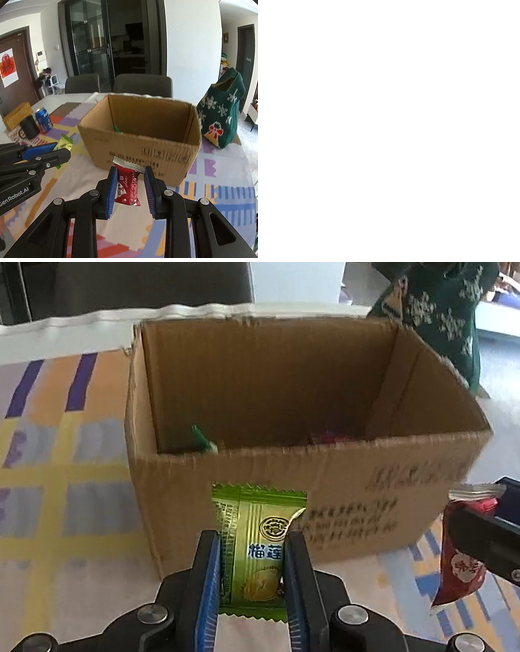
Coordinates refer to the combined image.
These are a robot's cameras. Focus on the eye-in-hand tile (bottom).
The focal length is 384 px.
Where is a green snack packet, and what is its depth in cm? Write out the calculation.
Pixel: (259, 549)
Endpoints: (242, 615), (260, 487)
Apparent span = √((260 − 242)² + (615 − 487)²) = 129 px
True span ≈ 4.1 cm
Depth = focal length × true span / apparent span = 384 × 4.1 / 129 = 12.2 cm
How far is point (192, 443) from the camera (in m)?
0.37
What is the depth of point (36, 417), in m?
0.41
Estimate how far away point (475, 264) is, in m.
0.36
